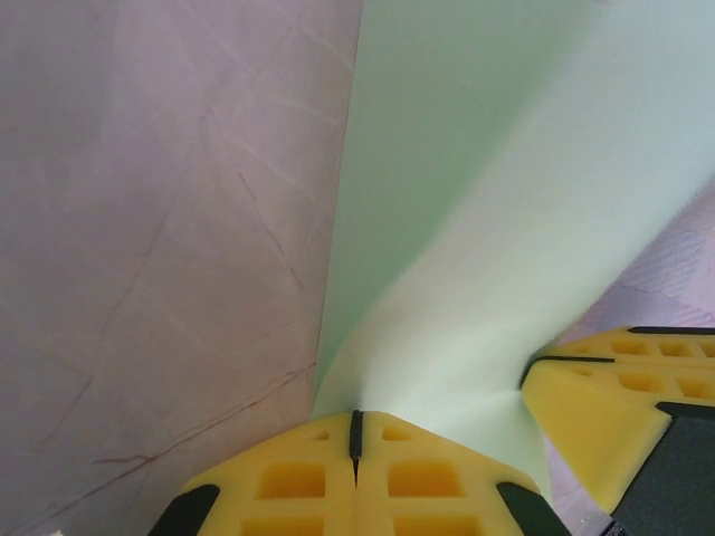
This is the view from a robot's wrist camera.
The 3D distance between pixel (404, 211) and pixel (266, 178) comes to 2.9 cm.
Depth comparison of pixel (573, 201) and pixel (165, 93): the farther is pixel (573, 201).
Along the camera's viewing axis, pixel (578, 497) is 25.4 cm out.
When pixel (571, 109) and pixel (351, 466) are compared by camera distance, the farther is pixel (571, 109).
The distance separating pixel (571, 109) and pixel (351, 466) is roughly 8.8 cm.
